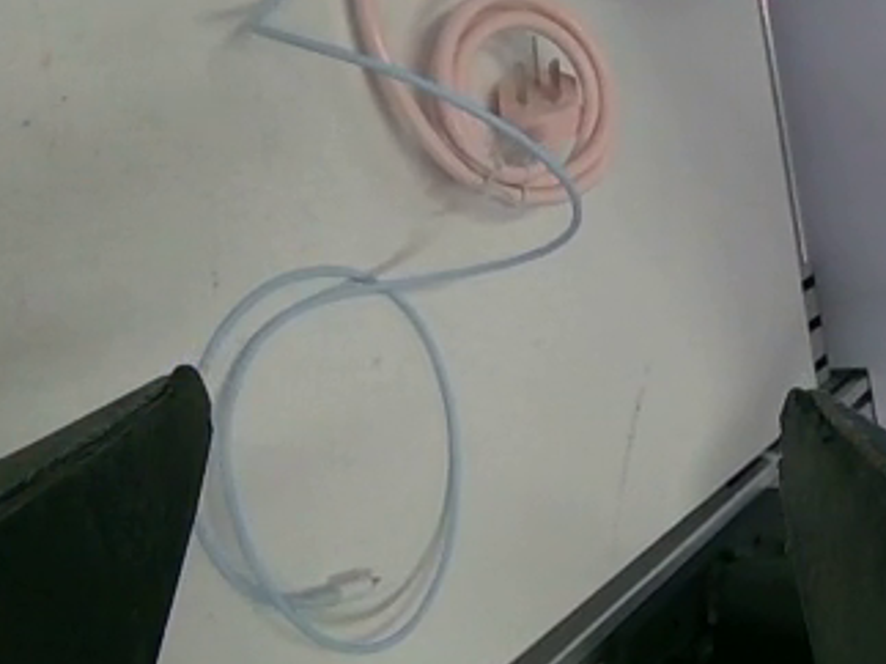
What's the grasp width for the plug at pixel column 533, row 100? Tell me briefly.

Around 0.04 metres, I'd say.

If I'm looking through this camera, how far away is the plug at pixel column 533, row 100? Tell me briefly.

Roughly 0.47 metres from the viewpoint.

